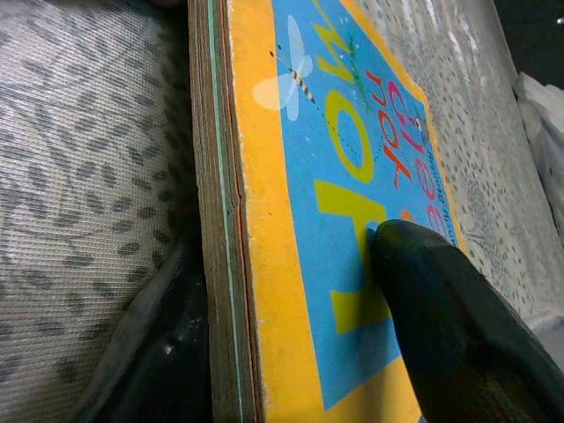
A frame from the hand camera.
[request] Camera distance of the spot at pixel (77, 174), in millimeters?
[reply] About 80 mm
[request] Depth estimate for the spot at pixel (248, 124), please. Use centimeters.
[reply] About 7.6 cm
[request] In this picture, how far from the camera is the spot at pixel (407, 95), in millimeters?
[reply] About 199 mm
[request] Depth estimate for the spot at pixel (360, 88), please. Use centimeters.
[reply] About 14.2 cm
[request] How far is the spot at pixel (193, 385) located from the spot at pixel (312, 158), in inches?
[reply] About 2.3 in
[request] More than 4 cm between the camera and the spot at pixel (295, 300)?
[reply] Yes
